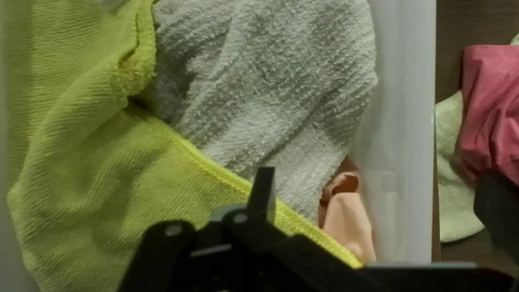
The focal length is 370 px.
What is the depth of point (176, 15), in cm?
18.0
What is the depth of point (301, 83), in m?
0.20
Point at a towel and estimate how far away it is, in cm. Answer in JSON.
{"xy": [460, 224], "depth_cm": 54.2}
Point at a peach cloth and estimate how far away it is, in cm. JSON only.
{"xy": [344, 222], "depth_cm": 21.8}
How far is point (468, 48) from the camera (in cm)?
52.7
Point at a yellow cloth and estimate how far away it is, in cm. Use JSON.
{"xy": [108, 176], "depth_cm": 18.5}
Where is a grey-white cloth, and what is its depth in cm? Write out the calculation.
Pixel: (262, 86)
Edges: (160, 1), (367, 103)
Apparent span = sqrt((367 - 160)^2 + (103 - 1)^2) = 231 px
True span ≈ 11.8 cm
Depth = focal length * true span / apparent span = 370 * 11.8 / 231 = 18.9 cm
